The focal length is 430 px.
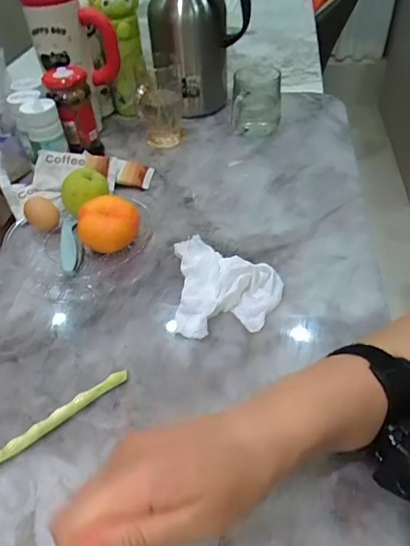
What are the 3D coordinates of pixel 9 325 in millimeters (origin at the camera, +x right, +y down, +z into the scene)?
(-216, 59, 464)

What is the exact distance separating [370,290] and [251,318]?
0.478 feet

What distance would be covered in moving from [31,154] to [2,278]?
0.258 metres

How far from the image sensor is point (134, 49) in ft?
2.447

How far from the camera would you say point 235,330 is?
1.441ft

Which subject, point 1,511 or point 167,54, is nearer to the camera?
point 1,511

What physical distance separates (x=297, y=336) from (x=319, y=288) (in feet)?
0.264

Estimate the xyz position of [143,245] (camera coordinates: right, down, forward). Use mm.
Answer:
(-79, -34, 550)

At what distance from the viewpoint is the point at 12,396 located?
39.2 centimetres

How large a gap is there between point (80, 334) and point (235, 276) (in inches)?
6.99

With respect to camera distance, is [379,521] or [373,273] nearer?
[379,521]

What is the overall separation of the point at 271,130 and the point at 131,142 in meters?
0.251

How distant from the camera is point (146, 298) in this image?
483mm

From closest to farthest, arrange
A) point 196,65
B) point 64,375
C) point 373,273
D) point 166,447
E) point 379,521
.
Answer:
point 166,447
point 379,521
point 64,375
point 373,273
point 196,65

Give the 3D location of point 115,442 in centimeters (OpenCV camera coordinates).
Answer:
(-7.7, 14.5, 35.2)

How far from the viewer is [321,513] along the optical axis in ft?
0.992

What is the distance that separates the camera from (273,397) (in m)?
0.266

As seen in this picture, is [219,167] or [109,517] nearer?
[109,517]

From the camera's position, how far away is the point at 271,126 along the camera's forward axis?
0.807m

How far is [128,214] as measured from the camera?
53.7 centimetres

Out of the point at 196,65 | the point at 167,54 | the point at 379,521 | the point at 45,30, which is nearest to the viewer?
the point at 379,521

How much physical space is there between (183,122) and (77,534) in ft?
2.400

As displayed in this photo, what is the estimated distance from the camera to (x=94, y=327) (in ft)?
1.500
